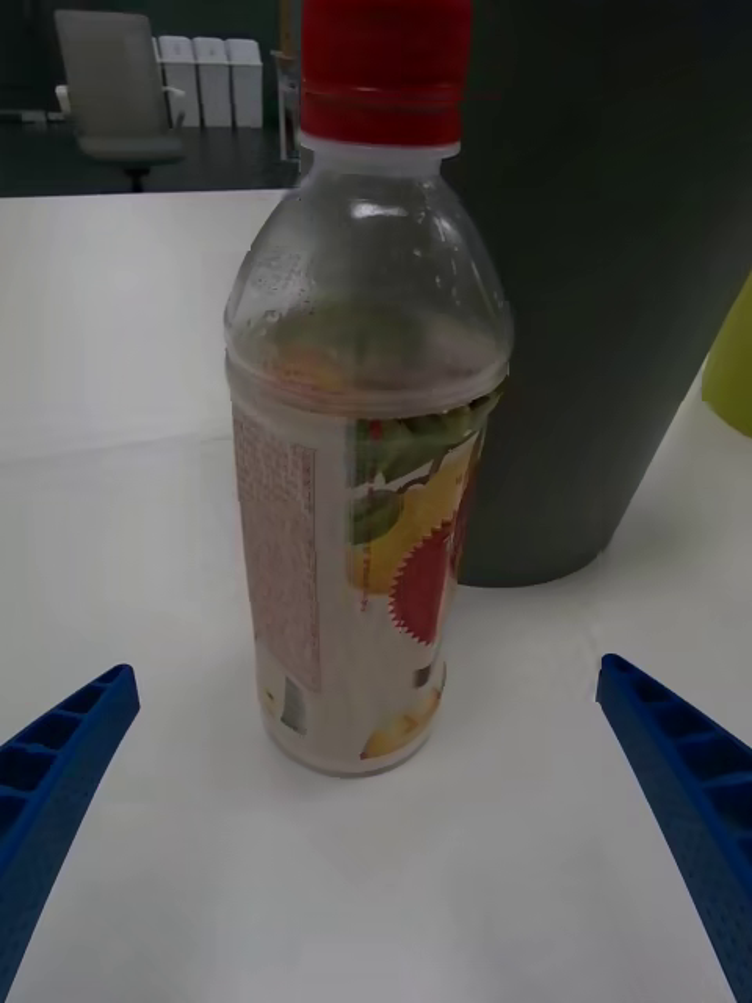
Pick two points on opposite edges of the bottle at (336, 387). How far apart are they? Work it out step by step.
True size ~ 6.3 cm
Endpoints: (231, 387), (500, 387)
Size in the image = 500 - 231 = 269 px
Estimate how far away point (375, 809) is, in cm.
20.4
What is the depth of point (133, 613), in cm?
26.3
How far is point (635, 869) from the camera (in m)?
0.19
